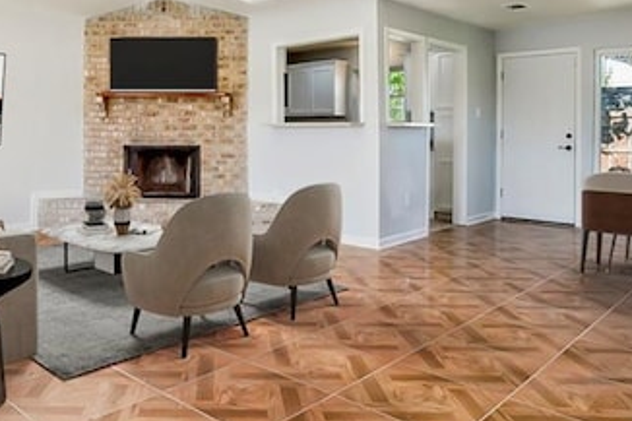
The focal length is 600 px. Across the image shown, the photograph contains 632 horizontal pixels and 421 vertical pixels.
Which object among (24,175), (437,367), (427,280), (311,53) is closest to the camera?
(437,367)

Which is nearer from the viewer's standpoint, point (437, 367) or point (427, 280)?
point (437, 367)

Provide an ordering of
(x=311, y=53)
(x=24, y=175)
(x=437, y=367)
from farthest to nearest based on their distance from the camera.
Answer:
(x=311, y=53) → (x=24, y=175) → (x=437, y=367)

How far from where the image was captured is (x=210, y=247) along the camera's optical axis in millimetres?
3023

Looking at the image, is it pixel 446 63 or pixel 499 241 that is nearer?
pixel 499 241

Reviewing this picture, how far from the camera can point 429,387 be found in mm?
2926

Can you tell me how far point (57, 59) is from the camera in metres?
6.28

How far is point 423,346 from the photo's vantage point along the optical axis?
3.45 m

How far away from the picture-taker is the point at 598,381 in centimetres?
313

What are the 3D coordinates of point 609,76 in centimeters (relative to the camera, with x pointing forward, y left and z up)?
(749, -327, 156)

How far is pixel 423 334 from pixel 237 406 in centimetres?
139

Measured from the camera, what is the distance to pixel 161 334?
10.9ft

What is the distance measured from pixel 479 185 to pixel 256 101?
9.96 ft

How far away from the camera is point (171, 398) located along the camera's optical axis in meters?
2.61

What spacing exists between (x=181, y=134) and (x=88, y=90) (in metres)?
1.22

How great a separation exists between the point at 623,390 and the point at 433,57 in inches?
231

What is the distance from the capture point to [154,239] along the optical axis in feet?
13.2

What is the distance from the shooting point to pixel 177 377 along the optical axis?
283 cm

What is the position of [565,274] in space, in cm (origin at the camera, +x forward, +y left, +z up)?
(530, -190, -47)

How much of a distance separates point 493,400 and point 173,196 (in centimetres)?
465

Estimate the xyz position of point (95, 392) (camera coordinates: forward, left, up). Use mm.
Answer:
(2596, 962, -791)

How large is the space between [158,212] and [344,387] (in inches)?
170

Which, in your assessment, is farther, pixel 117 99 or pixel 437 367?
pixel 117 99
